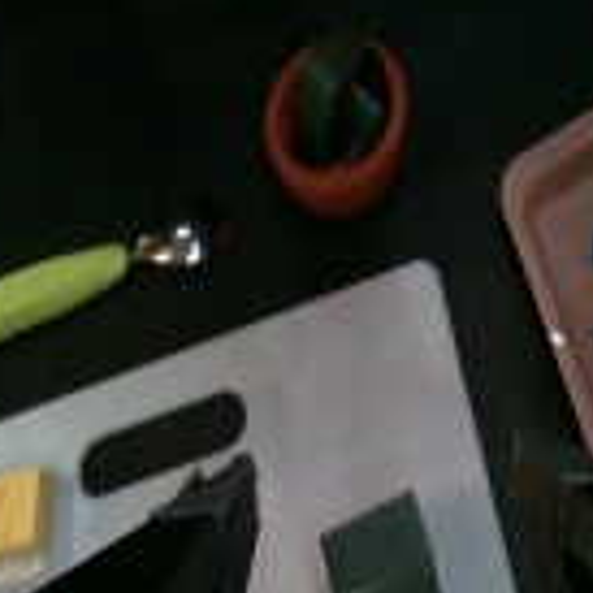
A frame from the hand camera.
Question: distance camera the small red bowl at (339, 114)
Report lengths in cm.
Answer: 31.5 cm

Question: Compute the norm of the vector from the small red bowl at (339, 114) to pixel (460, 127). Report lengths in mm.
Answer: 63 mm

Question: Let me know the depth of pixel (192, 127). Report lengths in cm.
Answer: 37.4 cm

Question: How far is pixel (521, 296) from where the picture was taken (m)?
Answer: 0.293 m

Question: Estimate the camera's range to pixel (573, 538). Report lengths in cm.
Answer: 11.1 cm

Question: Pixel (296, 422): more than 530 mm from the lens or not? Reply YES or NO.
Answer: NO

